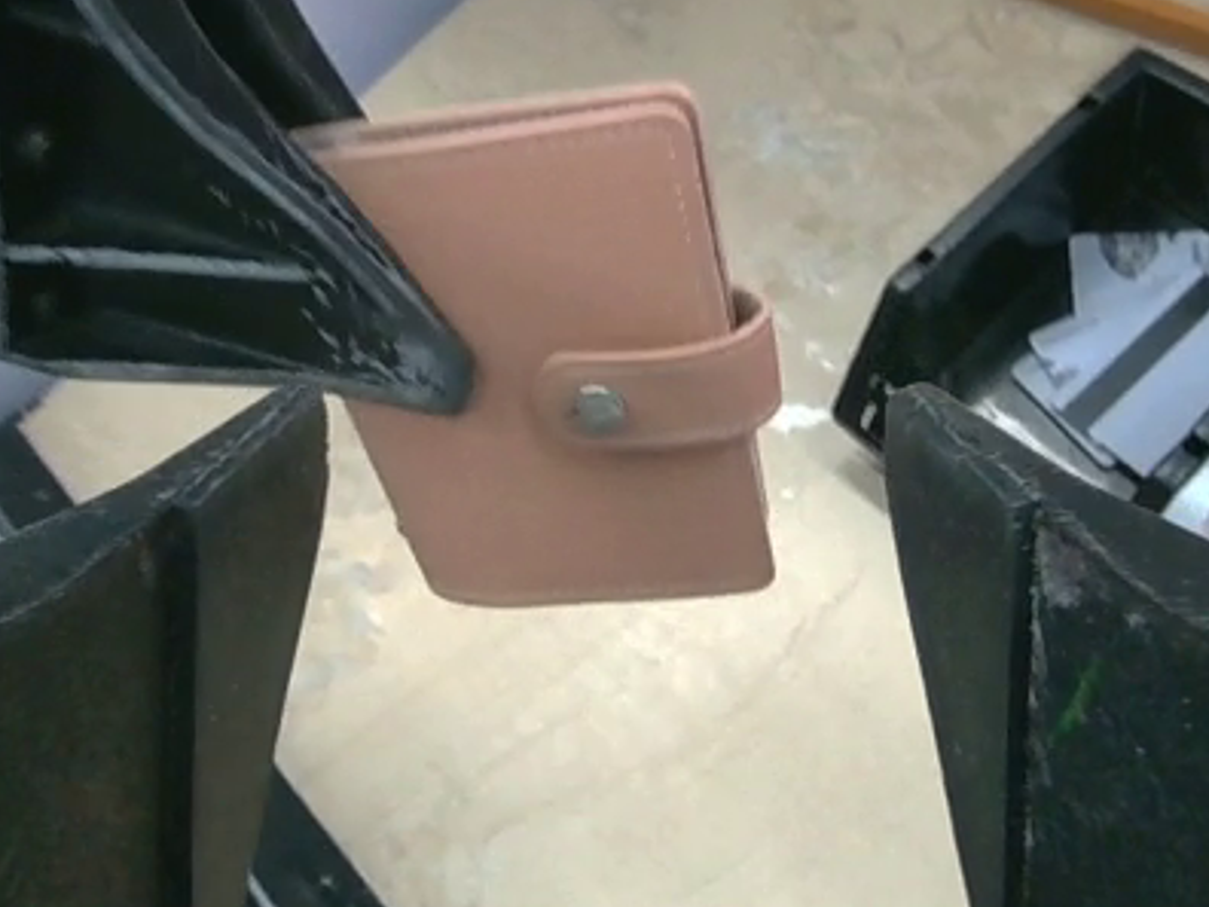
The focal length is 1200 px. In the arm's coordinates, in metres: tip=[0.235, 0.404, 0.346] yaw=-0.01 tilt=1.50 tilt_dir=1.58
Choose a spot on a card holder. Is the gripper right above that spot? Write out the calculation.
Card holder: pixel (596, 474)
Where the gripper would land: (883, 857)
Gap right in the image: about -0.023 m
Gap up in the image: about 0.027 m
Image right, in the arm's axes = (cos(yaw), sin(yaw)) = (cos(-0.01), sin(-0.01)) = (1.000, -0.010)
Image up, in the arm's axes = (-sin(yaw), cos(yaw)) = (0.010, 1.000)
Move = gap right * image right + gap up * image up = -0.023 * (1.000, -0.010) + 0.027 * (0.010, 1.000) = (-0.023, 0.027) m
Goal = tip + move = (0.235, 0.404) + (-0.023, 0.027) = (0.212, 0.431) m
Length of the move = sqrt((-0.023)^2 + 0.027^2) = 0.035 m
Lined up (within 0.02 m)? 0.035 >= 0.02, so no
